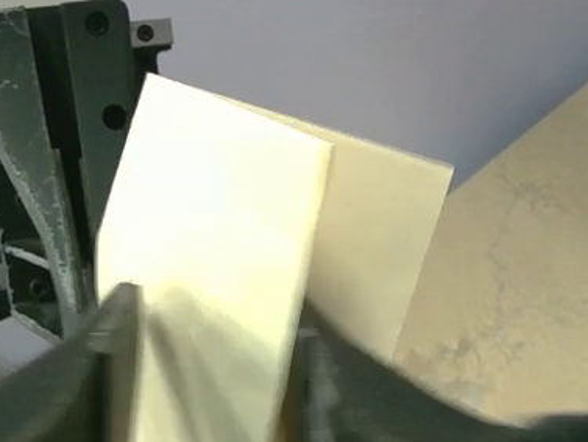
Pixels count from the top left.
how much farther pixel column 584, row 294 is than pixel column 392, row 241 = 0.417 meters
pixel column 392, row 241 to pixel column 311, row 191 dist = 0.027 meters
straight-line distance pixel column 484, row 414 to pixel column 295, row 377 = 0.463 meters
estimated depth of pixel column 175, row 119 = 0.145 meters
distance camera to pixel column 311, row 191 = 0.108 meters
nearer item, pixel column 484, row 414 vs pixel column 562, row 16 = Pixel column 484, row 414
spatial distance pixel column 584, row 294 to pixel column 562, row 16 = 0.304 meters
